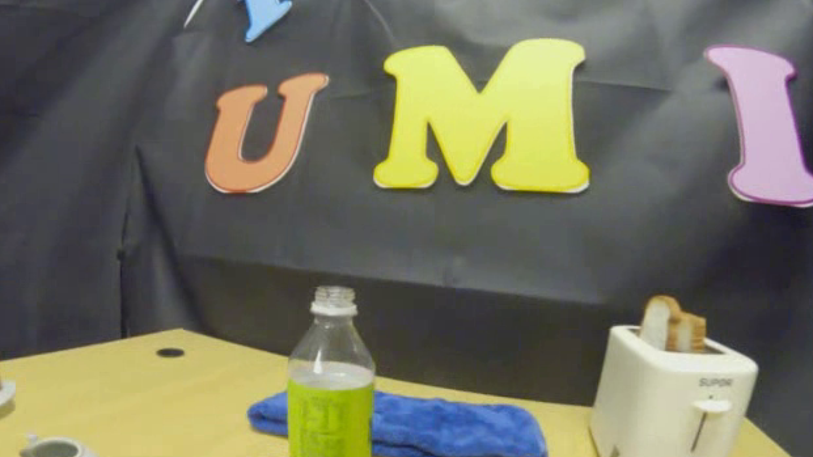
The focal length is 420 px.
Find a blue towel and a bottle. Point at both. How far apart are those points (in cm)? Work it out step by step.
Blue towel: pixel (433, 432), depth ~ 45.6 cm
Bottle: pixel (329, 384), depth ~ 27.2 cm
Offset in the image plane ~ 13.9 cm
Depth offset = 45.6 - 27.2 = 18.4 cm
Total distance = sqrt(offset in the image plane**2 + depth offset**2) = sqrt(13.9**2 + 18.4**2) = 23.1 cm
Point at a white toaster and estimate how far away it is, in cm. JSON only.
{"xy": [672, 397], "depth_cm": 31.9}
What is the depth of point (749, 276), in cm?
46.6
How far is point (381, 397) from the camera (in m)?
0.559
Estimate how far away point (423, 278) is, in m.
0.671
